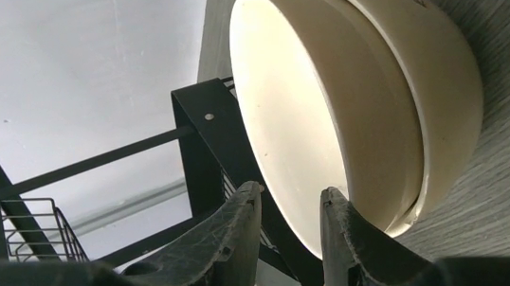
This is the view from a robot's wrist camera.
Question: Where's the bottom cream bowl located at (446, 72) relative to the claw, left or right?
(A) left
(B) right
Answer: B

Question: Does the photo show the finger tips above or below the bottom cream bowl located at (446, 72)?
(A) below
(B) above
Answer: A

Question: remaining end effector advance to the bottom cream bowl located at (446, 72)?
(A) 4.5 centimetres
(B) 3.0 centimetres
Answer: B

